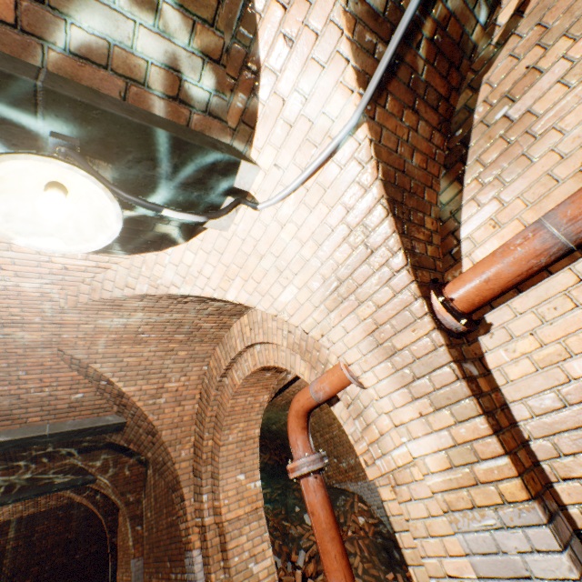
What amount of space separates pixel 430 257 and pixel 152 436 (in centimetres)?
519

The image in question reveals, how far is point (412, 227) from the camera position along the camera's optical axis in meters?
1.77

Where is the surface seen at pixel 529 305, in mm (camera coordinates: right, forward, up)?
(1263, 1539, -75)

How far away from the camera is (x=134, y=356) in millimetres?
4059

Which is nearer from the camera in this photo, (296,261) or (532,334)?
(532,334)

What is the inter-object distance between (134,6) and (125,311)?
277cm

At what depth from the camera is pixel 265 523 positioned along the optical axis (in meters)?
4.52

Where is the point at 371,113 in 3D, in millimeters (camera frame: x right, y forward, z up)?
(426, 1540, 941)

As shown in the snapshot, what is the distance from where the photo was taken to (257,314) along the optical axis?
11.7 ft

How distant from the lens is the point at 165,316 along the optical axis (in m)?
3.62

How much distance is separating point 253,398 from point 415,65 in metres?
4.41

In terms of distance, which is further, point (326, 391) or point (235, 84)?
point (326, 391)

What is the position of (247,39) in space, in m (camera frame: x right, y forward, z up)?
(-0.22, 1.45, 1.26)

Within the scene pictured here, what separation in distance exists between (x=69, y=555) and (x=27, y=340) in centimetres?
1205

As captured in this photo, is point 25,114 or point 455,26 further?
point 455,26

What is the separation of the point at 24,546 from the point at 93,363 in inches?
453

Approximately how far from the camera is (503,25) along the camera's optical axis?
1.75 meters

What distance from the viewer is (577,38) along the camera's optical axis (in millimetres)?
1472

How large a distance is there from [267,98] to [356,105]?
0.49 m

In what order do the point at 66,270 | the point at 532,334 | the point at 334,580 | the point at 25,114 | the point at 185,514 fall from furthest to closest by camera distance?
the point at 185,514
the point at 66,270
the point at 334,580
the point at 532,334
the point at 25,114

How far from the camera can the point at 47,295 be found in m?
2.75

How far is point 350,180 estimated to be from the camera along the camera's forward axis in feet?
5.49

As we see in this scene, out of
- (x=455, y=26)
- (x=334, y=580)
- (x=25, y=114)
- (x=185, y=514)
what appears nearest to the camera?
(x=25, y=114)
